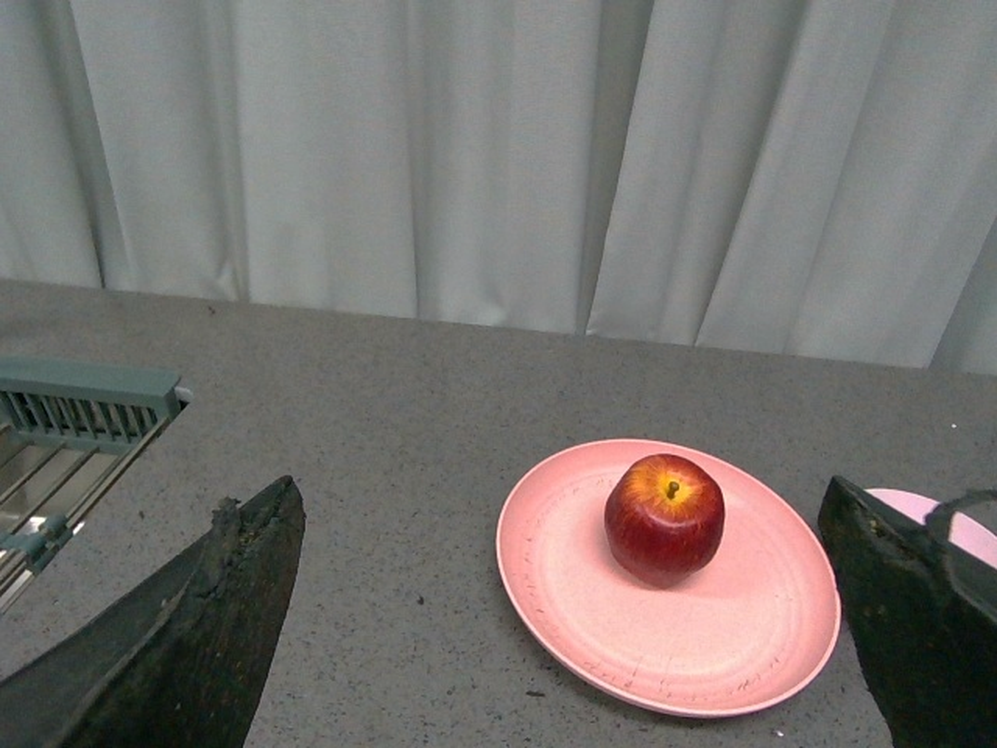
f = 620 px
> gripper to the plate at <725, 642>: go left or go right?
Right, I think.
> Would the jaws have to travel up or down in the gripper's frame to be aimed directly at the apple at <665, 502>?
It's down in the gripper's frame.
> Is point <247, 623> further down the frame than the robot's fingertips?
Yes.
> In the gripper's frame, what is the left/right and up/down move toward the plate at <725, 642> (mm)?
You'd move 136 millimeters right and 274 millimeters down.
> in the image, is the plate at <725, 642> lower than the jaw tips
Yes.
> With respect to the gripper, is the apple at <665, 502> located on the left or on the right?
Right, judging by the image.
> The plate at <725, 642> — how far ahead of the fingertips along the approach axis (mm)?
Roughly 181 millimeters.
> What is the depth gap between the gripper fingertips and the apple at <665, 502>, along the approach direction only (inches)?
Roughly 9.0 inches.
